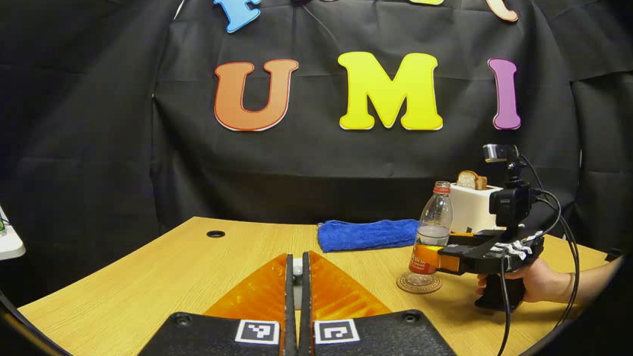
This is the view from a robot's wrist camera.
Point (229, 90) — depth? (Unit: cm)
71.6

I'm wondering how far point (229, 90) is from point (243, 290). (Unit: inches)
30.3

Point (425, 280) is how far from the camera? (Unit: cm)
37.4

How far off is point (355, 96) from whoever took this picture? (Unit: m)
0.680

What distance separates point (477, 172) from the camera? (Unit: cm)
65.7

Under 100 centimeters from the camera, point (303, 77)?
Yep.

